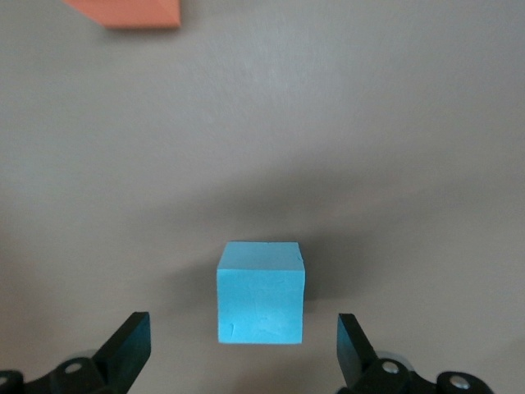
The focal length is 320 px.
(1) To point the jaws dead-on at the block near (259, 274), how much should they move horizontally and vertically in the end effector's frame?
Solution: right 0.007 m, up 0.009 m
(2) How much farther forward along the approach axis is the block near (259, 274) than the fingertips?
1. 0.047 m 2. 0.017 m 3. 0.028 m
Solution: 1
